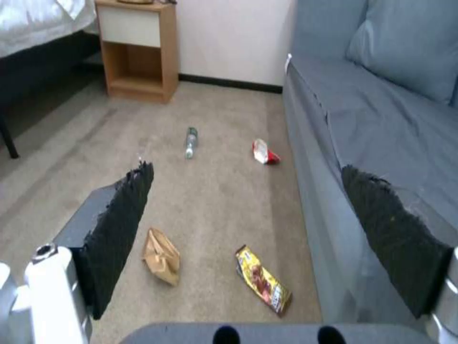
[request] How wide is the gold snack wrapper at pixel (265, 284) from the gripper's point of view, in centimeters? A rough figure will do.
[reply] It's about 7 cm across.
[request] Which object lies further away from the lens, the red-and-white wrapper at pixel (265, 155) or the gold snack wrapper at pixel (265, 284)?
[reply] Probably the red-and-white wrapper.
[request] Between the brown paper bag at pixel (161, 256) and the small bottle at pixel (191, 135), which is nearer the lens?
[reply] The brown paper bag, it seems.
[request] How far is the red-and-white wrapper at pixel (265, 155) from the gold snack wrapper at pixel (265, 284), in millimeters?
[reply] Just about 580 mm.
